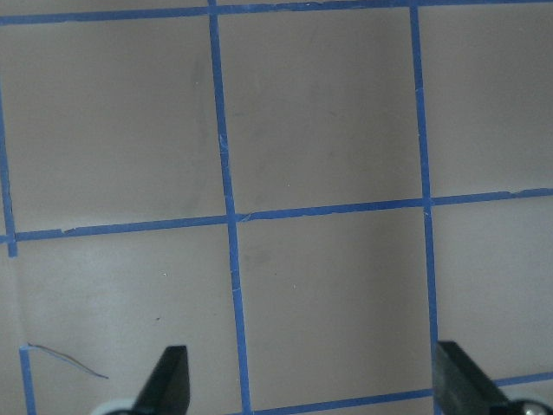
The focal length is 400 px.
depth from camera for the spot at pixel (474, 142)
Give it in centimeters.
49.2 centimeters
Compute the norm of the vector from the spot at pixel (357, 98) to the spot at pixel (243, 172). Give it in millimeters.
161 millimeters
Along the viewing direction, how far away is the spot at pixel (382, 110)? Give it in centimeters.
48.0 centimeters
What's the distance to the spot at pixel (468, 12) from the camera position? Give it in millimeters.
483 millimeters
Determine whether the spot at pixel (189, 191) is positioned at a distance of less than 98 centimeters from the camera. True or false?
True
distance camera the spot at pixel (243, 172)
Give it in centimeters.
47.0 centimeters
